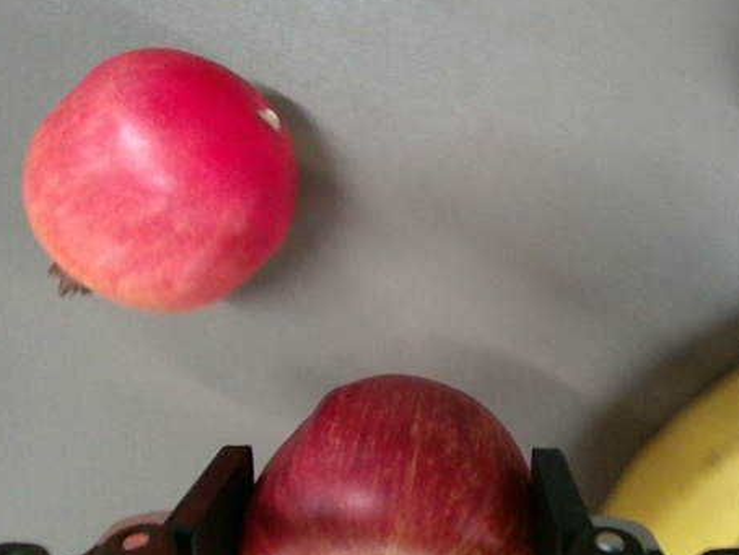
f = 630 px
additional distance the point at [568, 288] beyond the apple at pixel [389, 508] (inches): 3.9
farther of the point at [407, 539] and the point at [329, 166]: point at [329, 166]
camera depth of the point at [28, 319] (inches): 10.5
